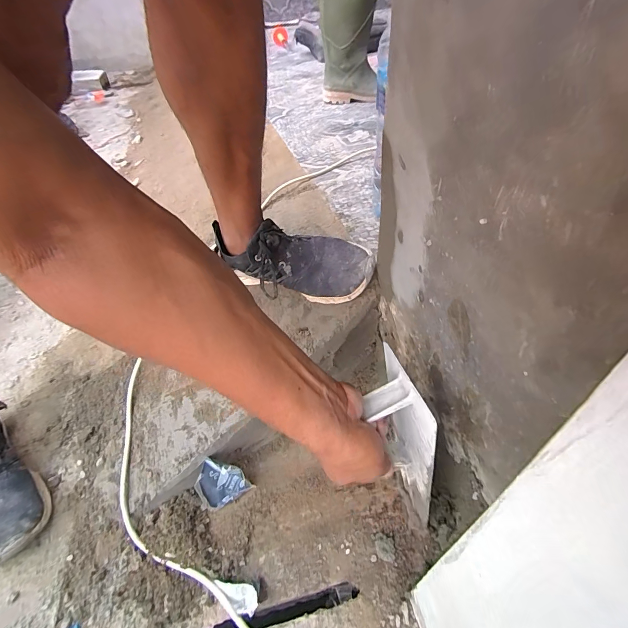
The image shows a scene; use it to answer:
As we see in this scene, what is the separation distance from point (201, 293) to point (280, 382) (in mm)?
94

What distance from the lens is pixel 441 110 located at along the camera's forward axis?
29.1 cm

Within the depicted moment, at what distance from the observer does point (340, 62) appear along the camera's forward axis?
1.054 m

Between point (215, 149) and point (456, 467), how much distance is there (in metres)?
0.481

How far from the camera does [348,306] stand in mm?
541

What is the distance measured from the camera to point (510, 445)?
0.307 metres

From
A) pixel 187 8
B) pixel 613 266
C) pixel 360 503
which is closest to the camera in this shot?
pixel 613 266

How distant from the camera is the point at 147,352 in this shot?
0.251m

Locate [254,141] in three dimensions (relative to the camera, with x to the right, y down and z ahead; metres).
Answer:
(-0.076, -0.220, 0.457)

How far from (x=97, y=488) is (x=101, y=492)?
11mm

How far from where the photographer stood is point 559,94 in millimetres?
191

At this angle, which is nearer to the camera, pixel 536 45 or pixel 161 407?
pixel 536 45

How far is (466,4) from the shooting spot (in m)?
0.238

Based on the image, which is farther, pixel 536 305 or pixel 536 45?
pixel 536 305

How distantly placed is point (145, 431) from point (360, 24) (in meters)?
1.129

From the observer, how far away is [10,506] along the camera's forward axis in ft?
1.576

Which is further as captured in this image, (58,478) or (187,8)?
(58,478)

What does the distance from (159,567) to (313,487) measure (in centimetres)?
22.1

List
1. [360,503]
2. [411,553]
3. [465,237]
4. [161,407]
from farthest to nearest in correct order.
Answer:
[161,407]
[360,503]
[411,553]
[465,237]

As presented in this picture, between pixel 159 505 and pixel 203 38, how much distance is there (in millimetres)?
568

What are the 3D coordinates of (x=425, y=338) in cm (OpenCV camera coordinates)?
(13.1, 2.8, 41.9)

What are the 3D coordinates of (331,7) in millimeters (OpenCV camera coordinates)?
(49, -831, 967)

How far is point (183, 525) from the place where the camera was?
480 mm
